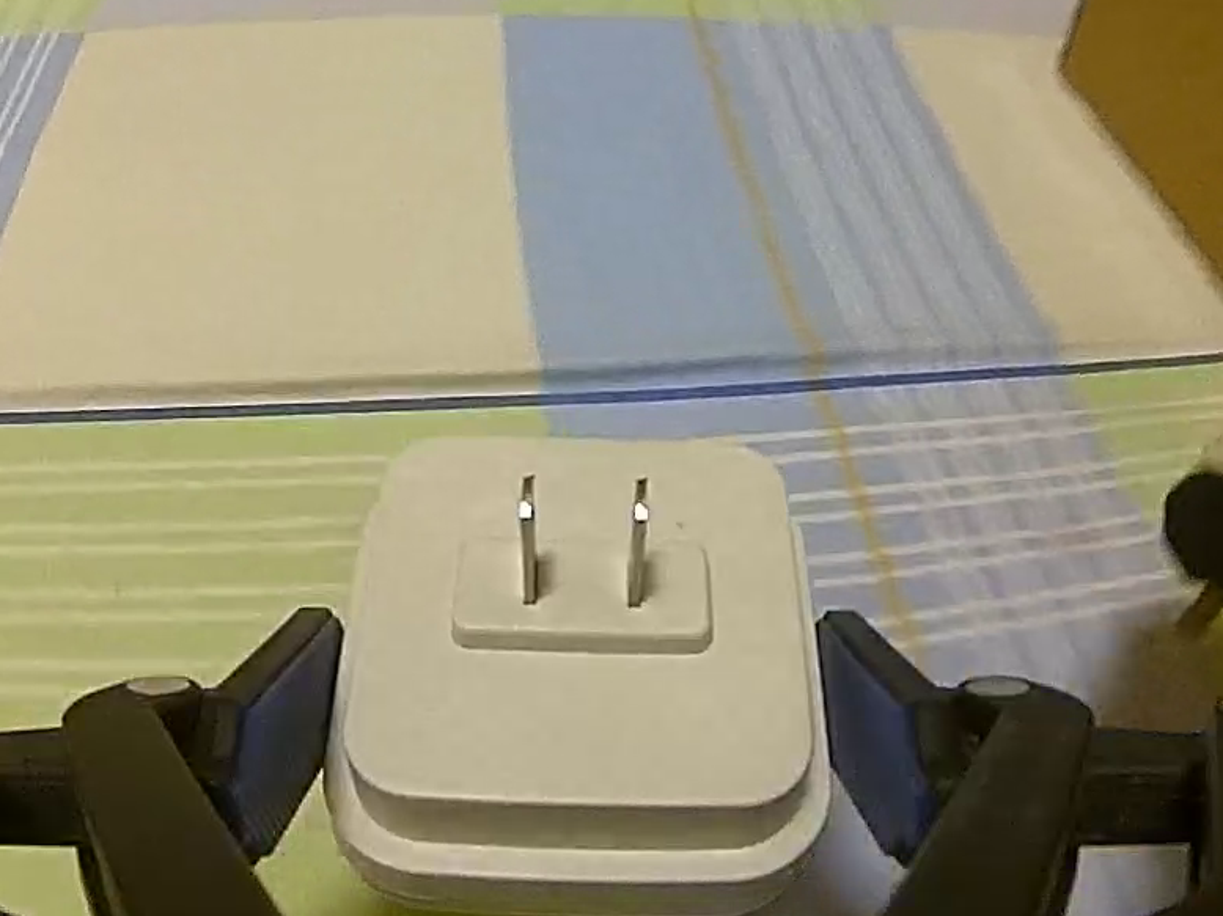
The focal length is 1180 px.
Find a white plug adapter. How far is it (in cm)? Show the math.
Location: (582, 692)
Edges: (340, 671), (818, 681)
Size in the image = sqrt((818 - 340)^2 + (681 - 671)^2) = 478 px
Physical size ≈ 5.4 cm
Distance from the camera = focal length * physical size / size in the image = 1180 * 5.4 / 478 = 13.3 cm
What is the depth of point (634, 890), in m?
0.119
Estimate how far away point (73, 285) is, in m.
0.290
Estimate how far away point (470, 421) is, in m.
0.275
